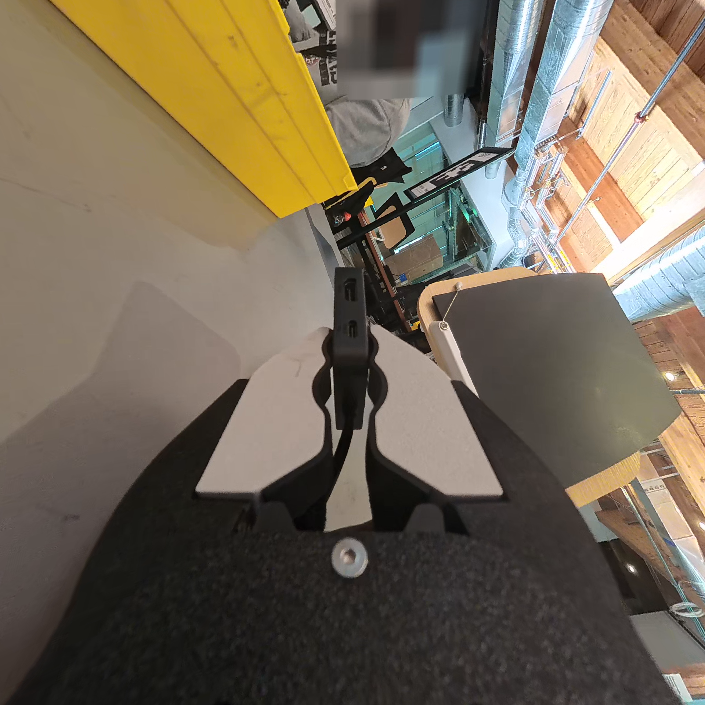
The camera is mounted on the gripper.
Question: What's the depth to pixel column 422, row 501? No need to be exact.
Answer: Around 6 cm

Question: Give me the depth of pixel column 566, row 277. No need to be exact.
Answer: Around 52 cm

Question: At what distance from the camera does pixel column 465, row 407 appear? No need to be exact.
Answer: Around 8 cm

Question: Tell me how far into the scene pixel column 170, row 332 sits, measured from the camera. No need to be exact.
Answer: Around 14 cm

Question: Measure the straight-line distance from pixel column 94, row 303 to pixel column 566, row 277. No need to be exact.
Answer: Around 64 cm

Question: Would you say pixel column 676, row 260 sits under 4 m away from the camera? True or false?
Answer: True

